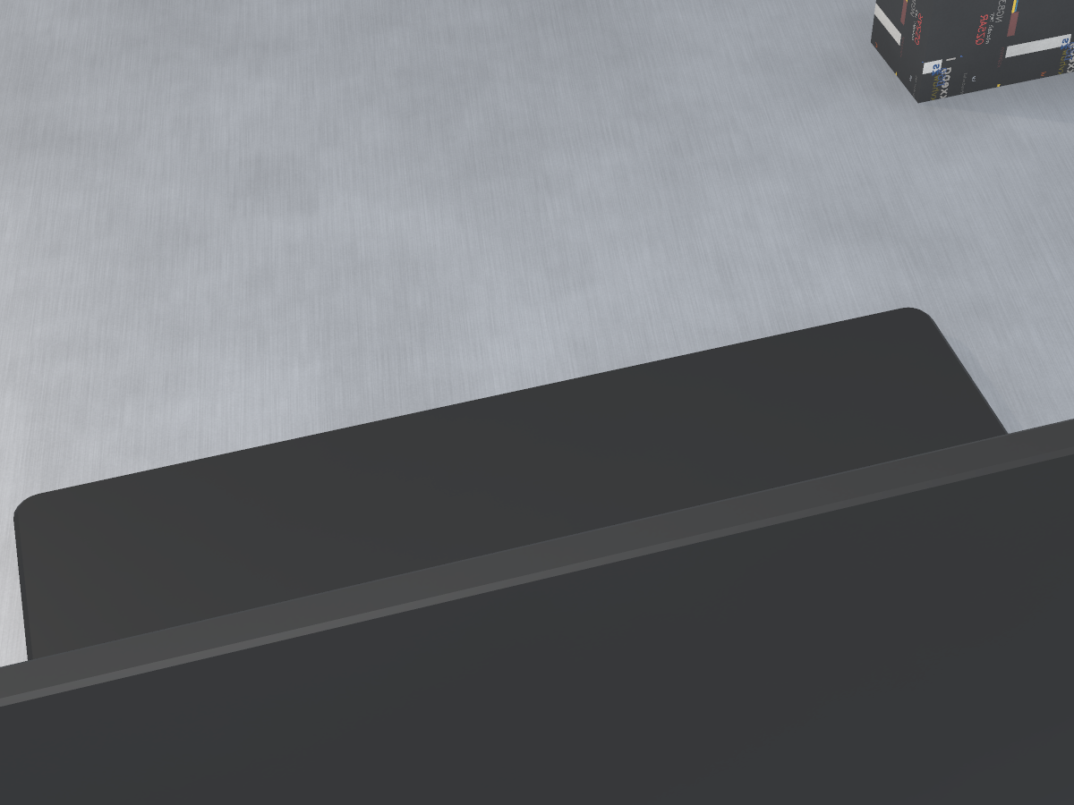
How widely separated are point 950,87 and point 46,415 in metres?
0.413

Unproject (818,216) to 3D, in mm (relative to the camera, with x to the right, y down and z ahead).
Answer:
(116, -77, 736)

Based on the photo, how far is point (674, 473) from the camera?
619mm

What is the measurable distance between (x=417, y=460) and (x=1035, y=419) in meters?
0.226

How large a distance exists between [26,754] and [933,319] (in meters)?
0.442

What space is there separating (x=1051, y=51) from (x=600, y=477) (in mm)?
325

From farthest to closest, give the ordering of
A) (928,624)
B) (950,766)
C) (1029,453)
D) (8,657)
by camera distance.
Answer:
1. (8,657)
2. (950,766)
3. (928,624)
4. (1029,453)

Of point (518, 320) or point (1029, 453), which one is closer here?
point (1029, 453)

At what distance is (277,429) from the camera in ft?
2.149

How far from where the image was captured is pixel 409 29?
84.0 centimetres

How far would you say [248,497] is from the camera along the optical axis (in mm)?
615

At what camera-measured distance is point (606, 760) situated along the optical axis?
14.98 inches

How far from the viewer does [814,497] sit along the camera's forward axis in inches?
13.05

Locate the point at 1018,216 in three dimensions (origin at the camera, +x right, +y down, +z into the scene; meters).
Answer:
(0.198, -0.076, 0.732)

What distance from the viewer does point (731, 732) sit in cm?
38.7

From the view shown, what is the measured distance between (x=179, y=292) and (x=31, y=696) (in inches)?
16.56

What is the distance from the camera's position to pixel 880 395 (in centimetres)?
64.4

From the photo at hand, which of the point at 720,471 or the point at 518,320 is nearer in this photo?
the point at 720,471

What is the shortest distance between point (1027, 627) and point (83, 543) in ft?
1.106

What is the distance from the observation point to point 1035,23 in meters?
0.776

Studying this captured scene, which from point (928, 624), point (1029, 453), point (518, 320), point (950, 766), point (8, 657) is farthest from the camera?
point (518, 320)

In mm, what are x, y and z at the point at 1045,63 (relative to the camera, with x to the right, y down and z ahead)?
(227, -152, 794)

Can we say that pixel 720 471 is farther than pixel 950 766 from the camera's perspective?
Yes
